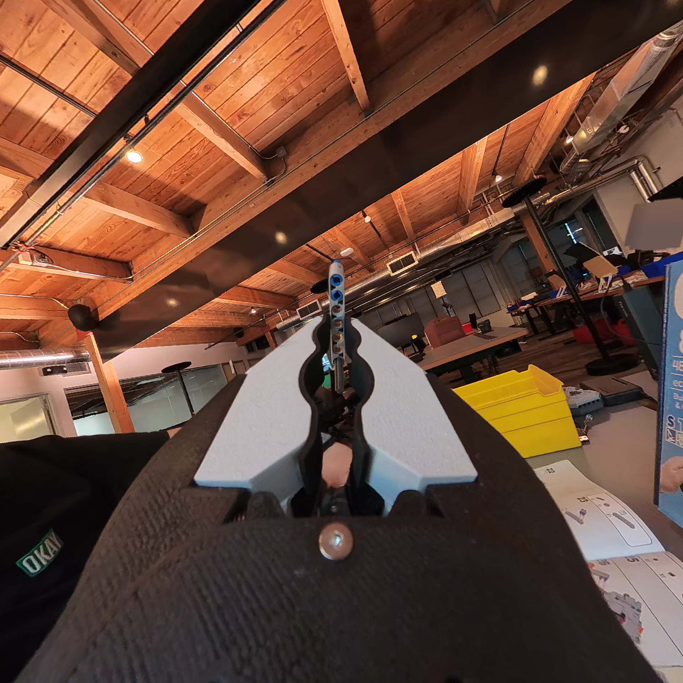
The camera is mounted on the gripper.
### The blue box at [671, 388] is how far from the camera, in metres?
0.247 m

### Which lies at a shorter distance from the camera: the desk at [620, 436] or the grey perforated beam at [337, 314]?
the grey perforated beam

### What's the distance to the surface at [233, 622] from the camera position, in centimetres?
4.1 cm

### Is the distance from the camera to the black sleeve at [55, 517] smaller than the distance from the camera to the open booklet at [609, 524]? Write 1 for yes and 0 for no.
0

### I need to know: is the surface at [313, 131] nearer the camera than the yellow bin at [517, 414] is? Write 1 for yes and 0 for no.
0

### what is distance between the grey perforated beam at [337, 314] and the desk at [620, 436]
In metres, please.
0.528 m

